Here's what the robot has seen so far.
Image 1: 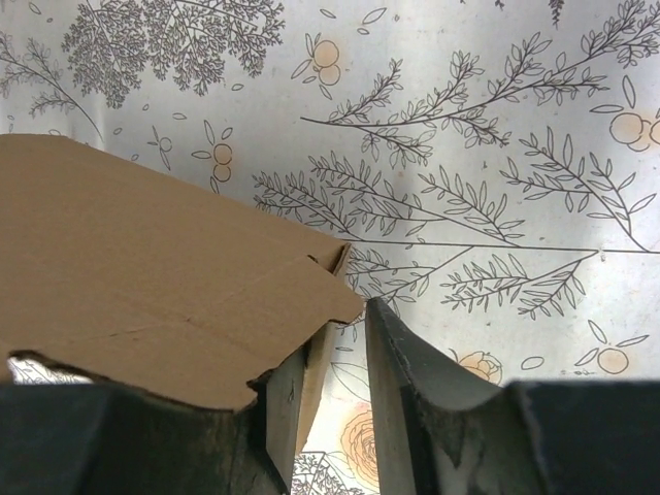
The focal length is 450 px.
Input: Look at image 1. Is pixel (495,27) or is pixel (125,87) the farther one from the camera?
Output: Pixel (125,87).
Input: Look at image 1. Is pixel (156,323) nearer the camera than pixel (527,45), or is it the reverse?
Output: Pixel (156,323).
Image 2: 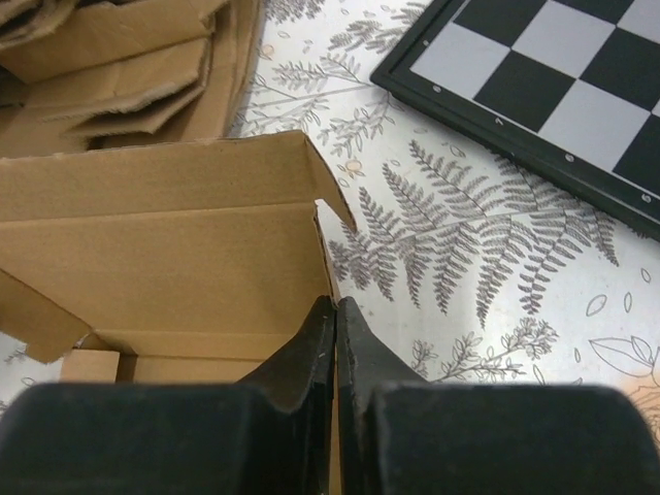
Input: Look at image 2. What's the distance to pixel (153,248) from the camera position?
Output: 14.0 cm.
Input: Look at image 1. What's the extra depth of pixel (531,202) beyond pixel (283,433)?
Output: 6.2 cm.
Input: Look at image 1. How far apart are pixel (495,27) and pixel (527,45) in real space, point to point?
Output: 1.2 cm.
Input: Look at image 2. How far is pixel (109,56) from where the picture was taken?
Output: 26.0 cm.
